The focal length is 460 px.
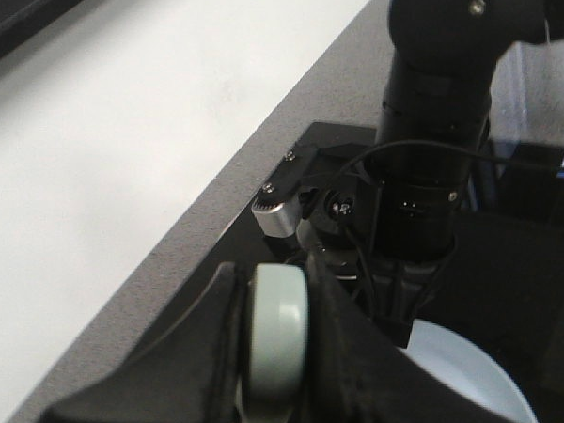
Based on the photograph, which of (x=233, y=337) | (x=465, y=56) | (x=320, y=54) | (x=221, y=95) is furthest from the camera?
(x=320, y=54)

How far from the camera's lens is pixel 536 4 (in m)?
0.189

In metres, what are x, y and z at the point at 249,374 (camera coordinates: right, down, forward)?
(-0.007, 0.034, 0.098)

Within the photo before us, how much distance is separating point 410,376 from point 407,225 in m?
0.205

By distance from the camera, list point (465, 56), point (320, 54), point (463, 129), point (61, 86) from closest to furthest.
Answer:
point (465, 56)
point (463, 129)
point (61, 86)
point (320, 54)

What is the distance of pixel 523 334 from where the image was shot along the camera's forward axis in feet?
1.254

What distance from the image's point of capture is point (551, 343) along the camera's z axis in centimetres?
36.9

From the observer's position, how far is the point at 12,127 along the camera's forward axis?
481 millimetres

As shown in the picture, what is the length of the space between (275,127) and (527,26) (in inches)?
22.45

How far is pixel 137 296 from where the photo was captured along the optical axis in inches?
23.79

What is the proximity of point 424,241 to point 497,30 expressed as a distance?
0.400 feet

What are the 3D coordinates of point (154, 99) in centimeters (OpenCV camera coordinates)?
(-16.7, -14.7, 60.1)

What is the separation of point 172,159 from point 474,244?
0.407m

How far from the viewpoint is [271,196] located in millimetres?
283

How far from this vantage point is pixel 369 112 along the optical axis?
2.226 feet

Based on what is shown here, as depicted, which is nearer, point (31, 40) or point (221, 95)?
point (31, 40)

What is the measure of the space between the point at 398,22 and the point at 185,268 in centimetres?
46.0

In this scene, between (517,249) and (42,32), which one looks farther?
(42,32)

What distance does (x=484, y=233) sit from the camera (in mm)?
458

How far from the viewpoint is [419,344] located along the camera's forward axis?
1.211 ft

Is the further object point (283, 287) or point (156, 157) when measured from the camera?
point (156, 157)

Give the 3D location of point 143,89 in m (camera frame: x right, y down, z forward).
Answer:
(-0.177, -0.156, 0.586)
